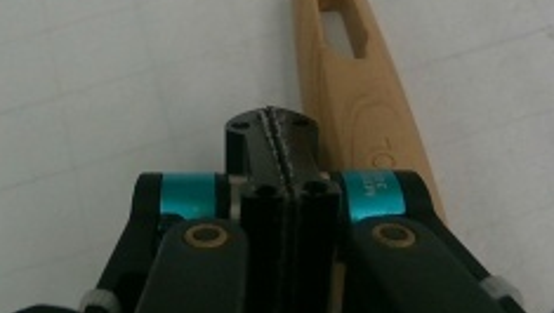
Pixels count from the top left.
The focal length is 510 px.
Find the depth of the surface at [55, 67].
I'd say 4.9 inches.
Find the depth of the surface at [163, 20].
I'd say 5.1 inches.
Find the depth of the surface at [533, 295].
I'd say 4.4 inches.
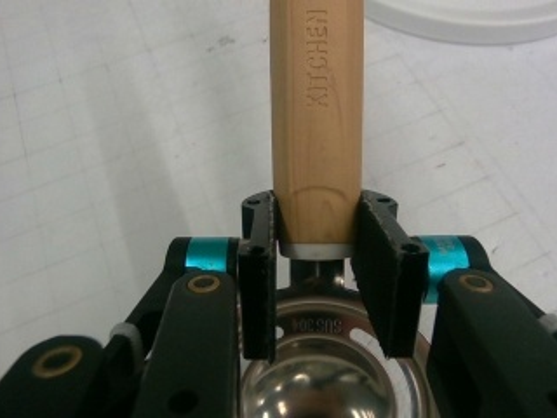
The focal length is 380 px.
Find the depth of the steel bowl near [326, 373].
I'd say 3.3 inches.
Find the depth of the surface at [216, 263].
I'd say 3.0 inches.
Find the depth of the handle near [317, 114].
I'd say 3.2 inches.
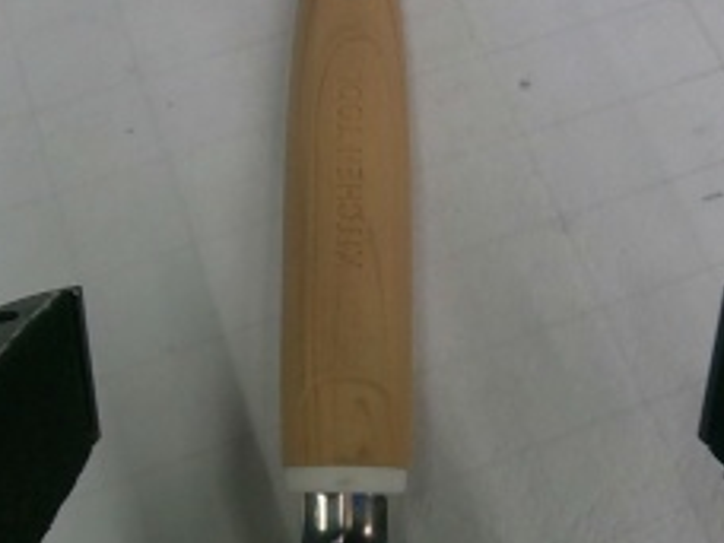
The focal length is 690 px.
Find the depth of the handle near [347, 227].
I'd say 4.6 inches.
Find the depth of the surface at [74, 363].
I'd say 3.5 inches.
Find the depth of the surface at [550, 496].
I'd say 5.0 inches.
